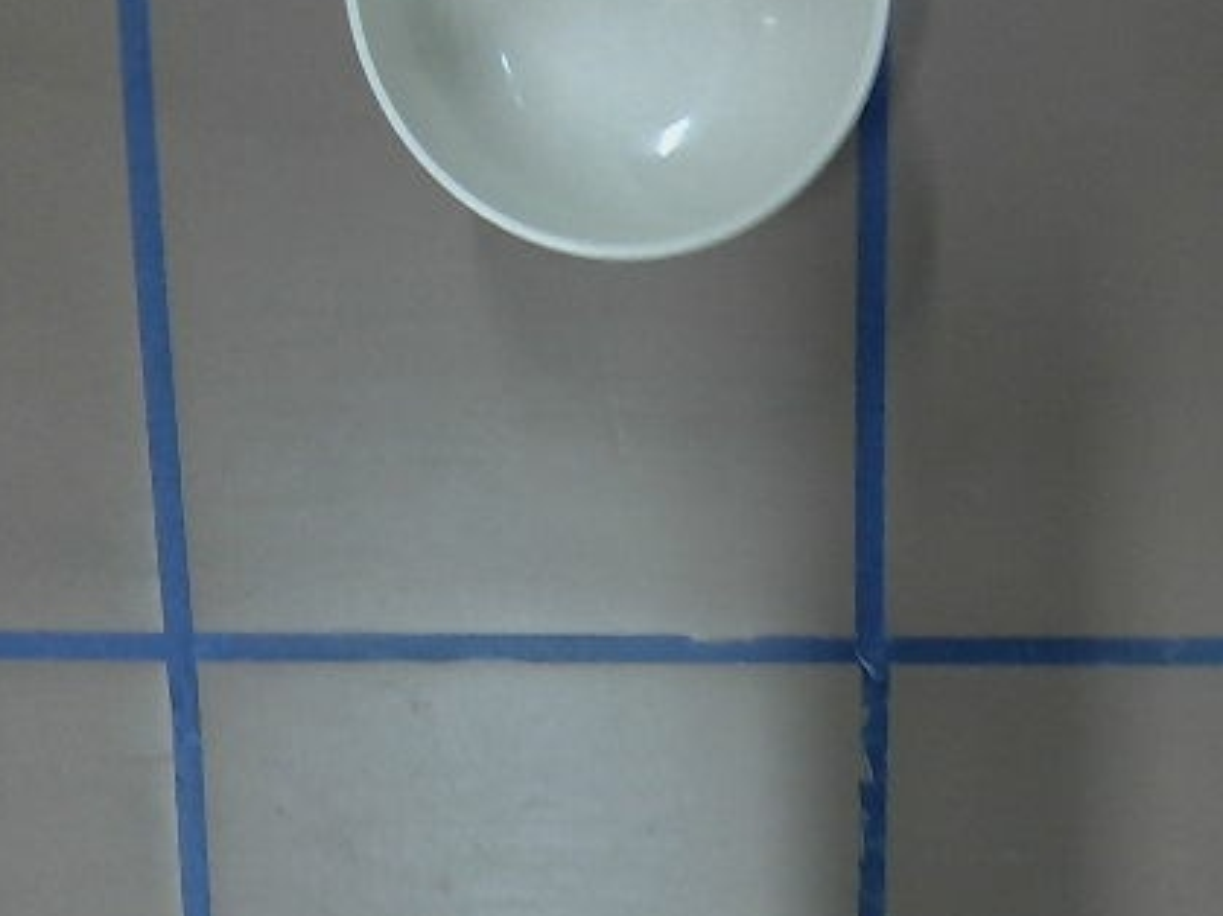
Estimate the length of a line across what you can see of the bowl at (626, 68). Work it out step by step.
Physical span ≈ 14.5 cm
Edge pixels: (366, 72), (874, 72)
Span in the image = 874 - 366 = 508 px
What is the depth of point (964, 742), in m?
0.478
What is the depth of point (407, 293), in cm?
45.2
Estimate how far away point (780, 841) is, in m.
0.483
